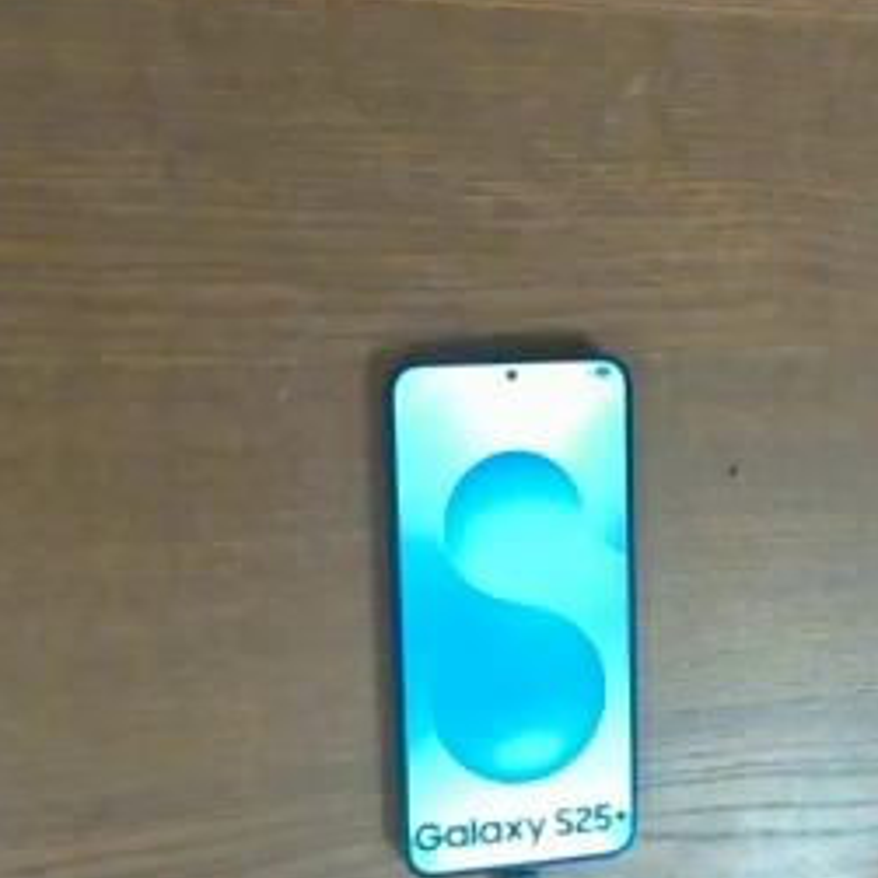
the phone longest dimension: 6 inches
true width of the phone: 3 inches
